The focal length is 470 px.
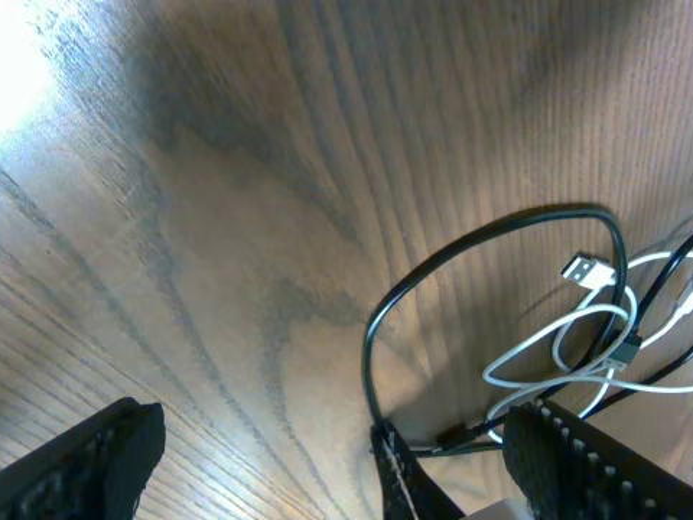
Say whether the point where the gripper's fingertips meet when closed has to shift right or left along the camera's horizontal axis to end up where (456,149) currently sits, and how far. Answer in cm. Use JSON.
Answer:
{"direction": "right", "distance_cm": 4.0}

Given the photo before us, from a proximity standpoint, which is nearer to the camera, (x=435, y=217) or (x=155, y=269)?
(x=155, y=269)

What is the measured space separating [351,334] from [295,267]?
0.153 feet

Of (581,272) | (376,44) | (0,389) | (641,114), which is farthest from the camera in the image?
(581,272)

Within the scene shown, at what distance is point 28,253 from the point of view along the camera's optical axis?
0.427 ft

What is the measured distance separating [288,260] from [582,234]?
0.13 m

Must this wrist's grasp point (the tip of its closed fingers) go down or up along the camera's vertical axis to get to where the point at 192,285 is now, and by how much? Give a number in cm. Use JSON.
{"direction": "up", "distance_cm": 2.5}

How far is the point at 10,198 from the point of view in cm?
12.0

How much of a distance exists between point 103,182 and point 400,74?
0.291 ft

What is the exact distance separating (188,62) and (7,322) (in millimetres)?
97

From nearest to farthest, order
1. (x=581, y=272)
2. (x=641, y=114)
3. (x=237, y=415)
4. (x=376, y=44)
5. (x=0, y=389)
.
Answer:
(x=376, y=44) < (x=0, y=389) < (x=641, y=114) < (x=237, y=415) < (x=581, y=272)

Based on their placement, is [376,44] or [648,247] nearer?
[376,44]

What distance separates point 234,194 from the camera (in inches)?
5.55

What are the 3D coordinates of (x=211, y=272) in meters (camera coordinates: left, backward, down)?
(0.045, -0.155, 0.004)

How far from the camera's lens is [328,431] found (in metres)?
0.24

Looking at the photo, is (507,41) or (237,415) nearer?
(507,41)

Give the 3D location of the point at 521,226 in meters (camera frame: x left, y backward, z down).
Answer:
(-0.071, -0.193, -0.014)

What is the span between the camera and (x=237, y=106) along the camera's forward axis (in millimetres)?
126

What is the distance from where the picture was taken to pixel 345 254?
17.0 cm

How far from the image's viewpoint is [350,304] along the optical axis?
0.610 ft

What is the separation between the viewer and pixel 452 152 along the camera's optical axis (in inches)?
6.26

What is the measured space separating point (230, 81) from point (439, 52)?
61 mm

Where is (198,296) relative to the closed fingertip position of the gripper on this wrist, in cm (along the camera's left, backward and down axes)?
(4.8, -6.4, -2.1)

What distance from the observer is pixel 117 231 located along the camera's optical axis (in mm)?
135

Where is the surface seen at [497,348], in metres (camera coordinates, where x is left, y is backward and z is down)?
(-0.078, -0.243, 0.046)

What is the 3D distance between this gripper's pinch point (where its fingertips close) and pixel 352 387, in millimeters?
128

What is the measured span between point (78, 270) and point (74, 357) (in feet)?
0.12
